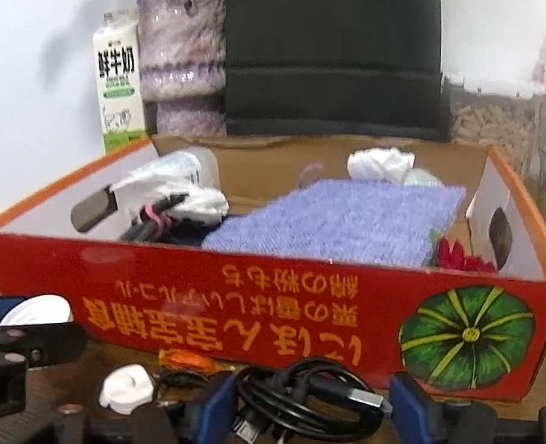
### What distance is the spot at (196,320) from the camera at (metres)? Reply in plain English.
The camera is 0.213m from the spot at (196,320).

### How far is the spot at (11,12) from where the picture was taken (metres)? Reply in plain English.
About 0.753m.

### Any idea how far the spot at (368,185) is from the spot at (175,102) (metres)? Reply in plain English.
Straight line: 0.375m.

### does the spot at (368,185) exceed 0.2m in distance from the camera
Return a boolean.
True

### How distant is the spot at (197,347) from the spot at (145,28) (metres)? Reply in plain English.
That's roughly 0.466m.

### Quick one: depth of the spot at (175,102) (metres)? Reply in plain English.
Looks like 0.567m.

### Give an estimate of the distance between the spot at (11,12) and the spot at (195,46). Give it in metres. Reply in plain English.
It's about 0.556m.

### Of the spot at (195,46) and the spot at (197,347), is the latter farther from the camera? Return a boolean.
False

